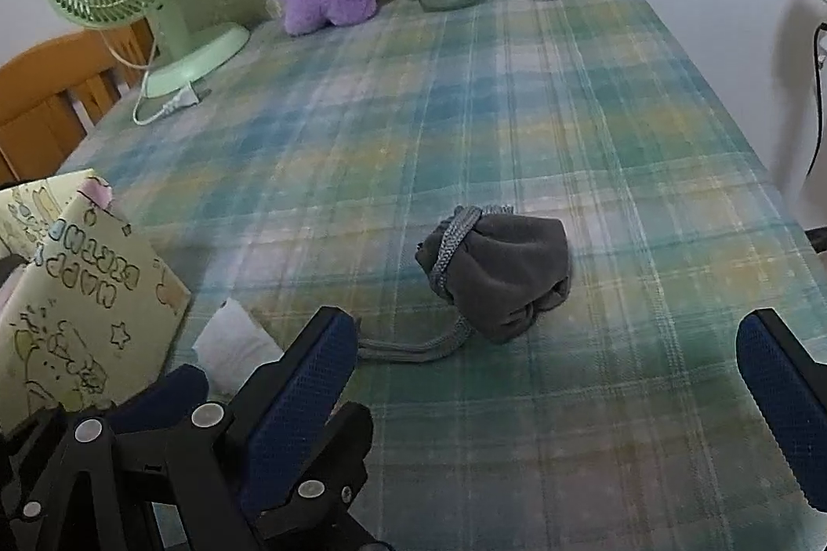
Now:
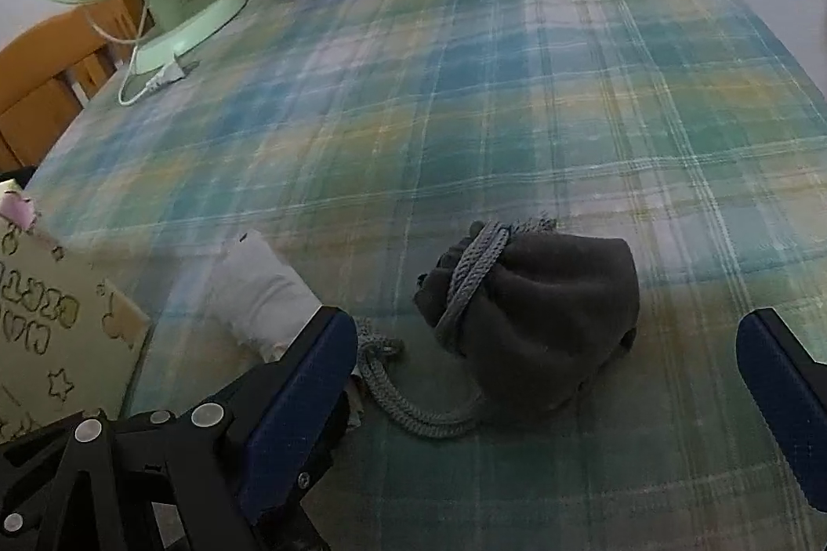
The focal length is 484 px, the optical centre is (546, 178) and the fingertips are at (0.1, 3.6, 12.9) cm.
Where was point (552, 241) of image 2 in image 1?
[509, 218]
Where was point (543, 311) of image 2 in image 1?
[502, 260]
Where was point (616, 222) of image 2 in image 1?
[558, 215]
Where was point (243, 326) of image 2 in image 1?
[273, 296]
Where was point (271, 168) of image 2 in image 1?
[291, 179]
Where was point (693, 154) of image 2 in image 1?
[620, 168]
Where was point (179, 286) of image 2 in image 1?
[213, 269]
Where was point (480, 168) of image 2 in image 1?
[460, 179]
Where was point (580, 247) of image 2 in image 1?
[528, 222]
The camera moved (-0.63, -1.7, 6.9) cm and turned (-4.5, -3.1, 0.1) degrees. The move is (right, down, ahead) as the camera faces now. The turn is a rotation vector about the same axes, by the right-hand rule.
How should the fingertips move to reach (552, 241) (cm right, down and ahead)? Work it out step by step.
Same point in image 1: (509, 218)
Lens distortion: small
Without the rotation = (509, 218) rotated by (4.5, 3.1, -0.1) degrees = (535, 180)
Parallax in y = 180 − 241 = -61 px
Pixels from centre = 180 − 178 = 2 px
Depth = (focal length × move down − pixels from centre × move ahead) / parallax = (484 × (-1.7) − 2 × 6.9) / (-61) = (-822.8 − 13.8) / (-61) = -836.6 / (-61) = 13.7 cm
Right of the camera = (x − centre x) × depth / focal length = (552 − 546) × 13.7 / 484 = 0.2 cm
Down from the camera = (y − centre y) × depth / focal length = (241 − 178) × 13.7 / 484 = 1.8 cm
From the fingertips = (right, down, depth) − fingertips = (0.2, 1.8, 13.7) − (0.1, 3.6, 12.9) = (0.1, -1.8, 0.8) cm
Between the fingers? maybe
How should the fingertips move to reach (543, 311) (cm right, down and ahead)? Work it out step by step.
Same point in image 1: (502, 260)
Lens distortion: small
Without the rotation = (502, 260) rotated by (4.5, 3.1, -0.1) degrees = (529, 221)
Parallax in y = 221 − 311 = -90 px
Pixels from centre = 221 − 178 = 43 px
Depth = (focal length × move down − pixels from centre × move ahead) / parallax = (484 × (-1.7) − 43 × 6.9) / (-90) = (-822.8 − 296.7) / (-90) = -1119.5 / (-90) = 12.4 cm
Right of the camera = (x − centre x) × depth / focal length = (543 − 546) × 12.4 / 484 = -0.1 cm
Down from the camera = (y − centre y) × depth / focal length = (311 − 178) × 12.4 / 484 = 3.4 cm
From the fingertips = (right, down, depth) − fingertips = (-0.1, 3.4, 12.4) − (0.1, 3.6, 12.9) = (-0.2, -0.2, -0.5) cm
Between the fingers? yes
